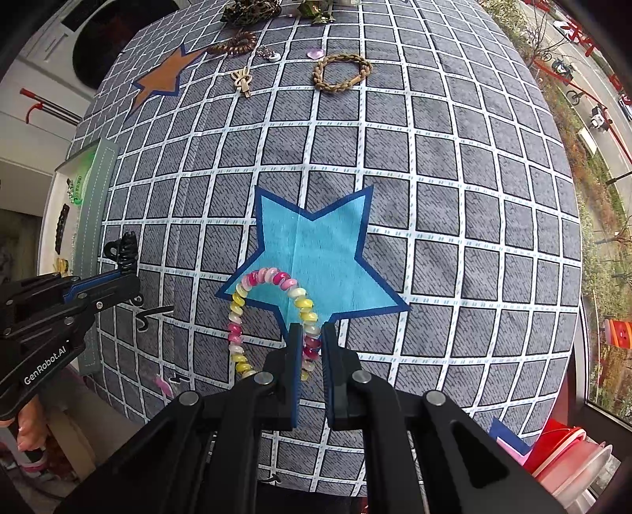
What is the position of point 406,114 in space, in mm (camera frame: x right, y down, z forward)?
(81, -130, 162)

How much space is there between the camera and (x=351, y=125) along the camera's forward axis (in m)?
0.169

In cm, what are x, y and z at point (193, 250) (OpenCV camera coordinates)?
(-9.7, -1.7, 18.7)

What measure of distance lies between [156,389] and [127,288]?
0.124m

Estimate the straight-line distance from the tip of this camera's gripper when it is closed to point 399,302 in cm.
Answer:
6.9

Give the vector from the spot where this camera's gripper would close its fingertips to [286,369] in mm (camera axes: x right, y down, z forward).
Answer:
(-10, 0, -44)

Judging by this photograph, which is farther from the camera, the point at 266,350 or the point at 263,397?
the point at 266,350

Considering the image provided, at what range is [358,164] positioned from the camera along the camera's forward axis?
0.549 ft

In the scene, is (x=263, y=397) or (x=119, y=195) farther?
(x=119, y=195)

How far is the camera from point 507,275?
14.5 centimetres

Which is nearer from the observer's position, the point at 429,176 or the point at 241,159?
the point at 429,176

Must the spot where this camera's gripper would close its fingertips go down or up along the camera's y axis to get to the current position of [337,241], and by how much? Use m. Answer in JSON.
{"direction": "up", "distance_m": 0.056}

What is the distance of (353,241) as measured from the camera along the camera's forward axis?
166mm

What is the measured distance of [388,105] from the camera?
165 mm

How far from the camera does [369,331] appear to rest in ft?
0.530

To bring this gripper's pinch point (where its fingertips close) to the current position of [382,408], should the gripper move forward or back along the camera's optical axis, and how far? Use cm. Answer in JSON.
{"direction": "back", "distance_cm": 6.8}

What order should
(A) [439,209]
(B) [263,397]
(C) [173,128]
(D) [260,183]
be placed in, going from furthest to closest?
(C) [173,128] > (D) [260,183] > (A) [439,209] > (B) [263,397]

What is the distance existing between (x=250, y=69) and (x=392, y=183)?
0.640 ft

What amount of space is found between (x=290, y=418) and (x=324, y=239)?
0.414ft

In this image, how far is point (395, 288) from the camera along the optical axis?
0.160 meters

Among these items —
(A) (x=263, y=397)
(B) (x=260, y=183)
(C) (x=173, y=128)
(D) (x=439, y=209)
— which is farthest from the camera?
(C) (x=173, y=128)

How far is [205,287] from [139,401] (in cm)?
17.3

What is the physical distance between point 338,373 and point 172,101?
0.320m

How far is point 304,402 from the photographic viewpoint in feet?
0.547

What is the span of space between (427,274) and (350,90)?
169mm

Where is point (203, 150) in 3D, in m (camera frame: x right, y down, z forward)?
(-0.098, -0.110, 0.190)

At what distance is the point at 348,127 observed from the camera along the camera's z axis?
170 millimetres
